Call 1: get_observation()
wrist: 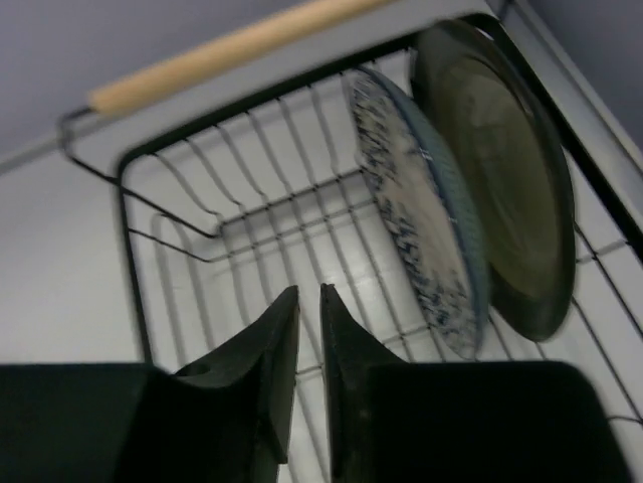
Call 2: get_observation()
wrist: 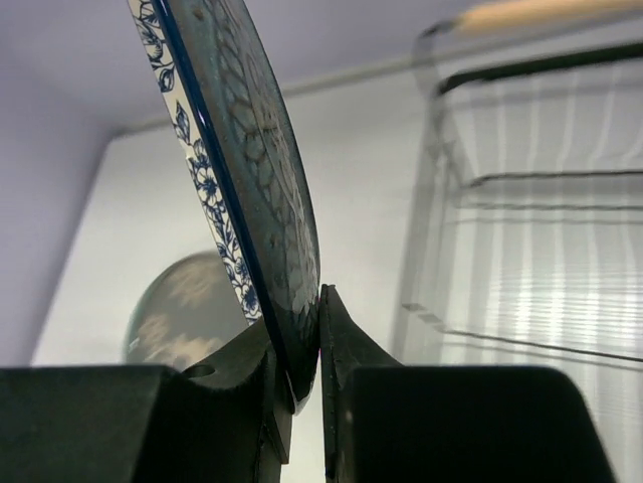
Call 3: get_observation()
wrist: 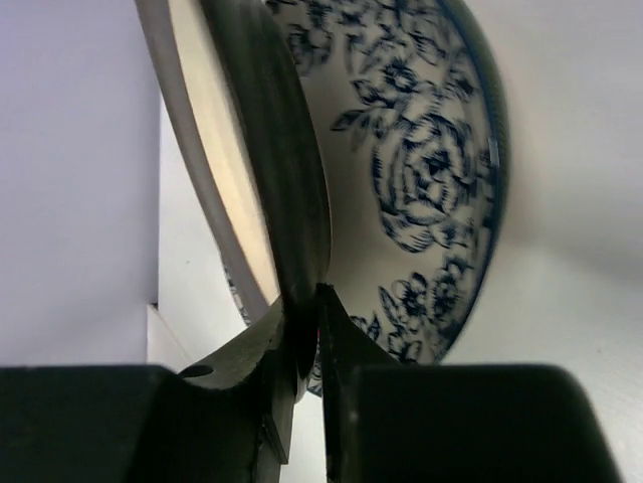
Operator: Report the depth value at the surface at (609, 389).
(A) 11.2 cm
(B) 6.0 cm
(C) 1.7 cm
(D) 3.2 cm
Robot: D
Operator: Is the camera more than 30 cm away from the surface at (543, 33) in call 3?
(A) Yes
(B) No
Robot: B
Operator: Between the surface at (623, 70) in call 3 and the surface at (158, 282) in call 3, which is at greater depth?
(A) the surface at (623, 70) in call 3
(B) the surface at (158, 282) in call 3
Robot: B
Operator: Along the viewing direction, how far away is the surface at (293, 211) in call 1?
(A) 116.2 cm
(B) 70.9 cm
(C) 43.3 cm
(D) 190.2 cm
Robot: C
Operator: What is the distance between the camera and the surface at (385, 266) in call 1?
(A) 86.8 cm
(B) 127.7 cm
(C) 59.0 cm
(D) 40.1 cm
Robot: D
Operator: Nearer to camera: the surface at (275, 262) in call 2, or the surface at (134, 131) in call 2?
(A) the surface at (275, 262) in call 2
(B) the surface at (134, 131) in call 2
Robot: A
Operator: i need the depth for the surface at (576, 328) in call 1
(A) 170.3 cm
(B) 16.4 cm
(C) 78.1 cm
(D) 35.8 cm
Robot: D
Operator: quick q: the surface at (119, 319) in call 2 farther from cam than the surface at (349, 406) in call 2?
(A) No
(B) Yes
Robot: B
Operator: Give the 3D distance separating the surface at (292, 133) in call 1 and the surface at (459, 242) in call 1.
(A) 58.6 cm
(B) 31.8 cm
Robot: B
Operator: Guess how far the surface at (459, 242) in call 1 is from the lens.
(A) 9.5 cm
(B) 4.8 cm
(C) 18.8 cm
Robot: C
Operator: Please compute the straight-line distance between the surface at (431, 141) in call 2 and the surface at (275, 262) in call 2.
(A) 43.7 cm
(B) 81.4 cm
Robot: A
